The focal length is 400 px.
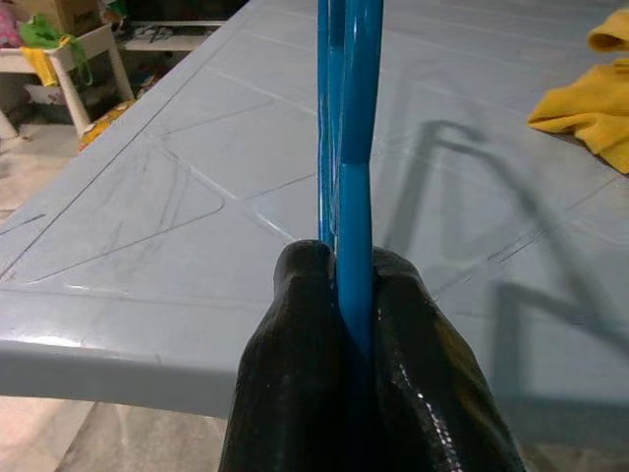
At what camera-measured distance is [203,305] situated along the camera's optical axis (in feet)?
0.521

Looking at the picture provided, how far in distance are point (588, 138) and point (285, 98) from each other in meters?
0.214

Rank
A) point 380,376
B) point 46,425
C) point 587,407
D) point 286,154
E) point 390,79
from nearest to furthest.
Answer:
point 380,376
point 587,407
point 286,154
point 390,79
point 46,425

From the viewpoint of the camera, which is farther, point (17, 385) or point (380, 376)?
point (17, 385)

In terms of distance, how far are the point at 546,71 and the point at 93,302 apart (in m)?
0.425

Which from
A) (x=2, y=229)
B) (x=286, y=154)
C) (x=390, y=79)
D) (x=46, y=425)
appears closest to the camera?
(x=2, y=229)

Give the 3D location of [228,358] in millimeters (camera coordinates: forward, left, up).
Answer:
(141, 32, -44)

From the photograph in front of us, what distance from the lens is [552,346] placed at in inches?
5.73

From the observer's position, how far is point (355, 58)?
0.230 ft

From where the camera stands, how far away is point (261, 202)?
0.214 metres

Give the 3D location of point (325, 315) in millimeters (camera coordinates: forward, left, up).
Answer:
(66, -1, -13)

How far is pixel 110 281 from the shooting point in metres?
0.168

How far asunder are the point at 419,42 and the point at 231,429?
1.599 ft

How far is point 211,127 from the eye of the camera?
0.282 metres

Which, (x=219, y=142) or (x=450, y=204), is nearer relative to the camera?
(x=450, y=204)

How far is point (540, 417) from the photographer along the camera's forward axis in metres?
0.130

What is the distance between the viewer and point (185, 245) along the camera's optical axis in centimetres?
18.6

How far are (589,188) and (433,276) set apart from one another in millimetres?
125

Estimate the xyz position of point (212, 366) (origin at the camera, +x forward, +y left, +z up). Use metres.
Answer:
(0.139, 0.037, -0.046)

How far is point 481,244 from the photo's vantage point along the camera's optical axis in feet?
0.620

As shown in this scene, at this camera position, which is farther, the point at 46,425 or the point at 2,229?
the point at 46,425

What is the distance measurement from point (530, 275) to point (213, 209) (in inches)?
6.02

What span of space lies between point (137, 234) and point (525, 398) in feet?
0.571
